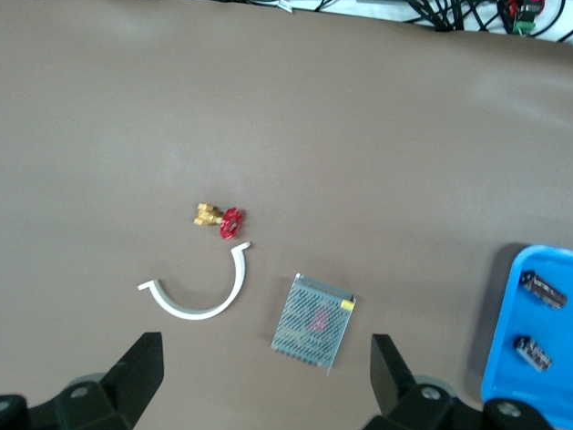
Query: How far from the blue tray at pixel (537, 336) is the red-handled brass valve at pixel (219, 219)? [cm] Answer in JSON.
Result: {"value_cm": 53.3}
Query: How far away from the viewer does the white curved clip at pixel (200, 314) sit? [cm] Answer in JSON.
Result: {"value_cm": 58.4}
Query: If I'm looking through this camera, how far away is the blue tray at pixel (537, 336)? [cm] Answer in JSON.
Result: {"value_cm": 54.3}
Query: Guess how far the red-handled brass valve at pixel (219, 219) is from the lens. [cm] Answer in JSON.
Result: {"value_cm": 56.3}
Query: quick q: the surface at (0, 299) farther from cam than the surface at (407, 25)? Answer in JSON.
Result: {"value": true}
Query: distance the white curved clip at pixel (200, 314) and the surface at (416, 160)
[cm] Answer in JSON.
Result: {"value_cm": 42.8}
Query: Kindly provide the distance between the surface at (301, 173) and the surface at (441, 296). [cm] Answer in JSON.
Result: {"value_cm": 29.7}
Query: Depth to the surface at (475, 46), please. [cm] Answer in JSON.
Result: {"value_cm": 53.4}
